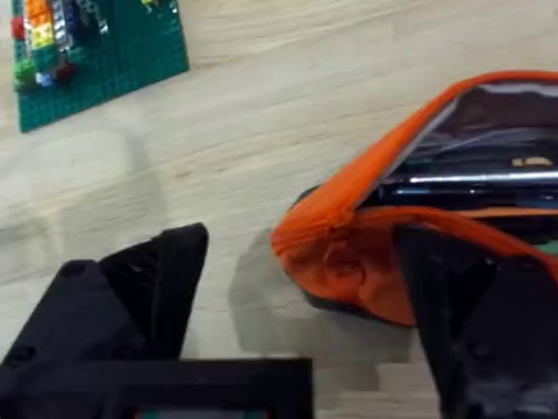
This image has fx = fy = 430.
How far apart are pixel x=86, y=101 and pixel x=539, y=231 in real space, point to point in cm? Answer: around 34.2 cm
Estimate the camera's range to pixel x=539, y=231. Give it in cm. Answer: around 21.0 cm
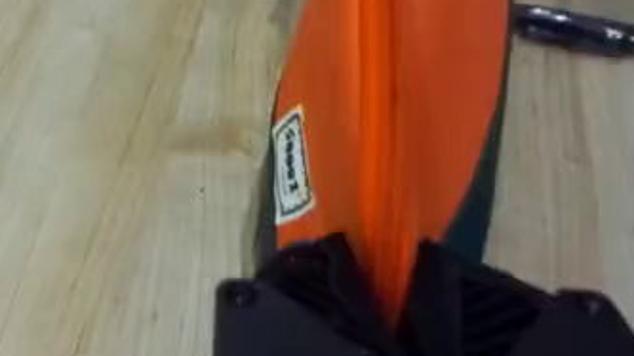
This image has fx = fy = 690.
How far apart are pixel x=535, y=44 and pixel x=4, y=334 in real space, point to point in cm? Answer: around 27.7 cm
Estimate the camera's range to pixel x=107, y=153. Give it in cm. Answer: around 30.4 cm
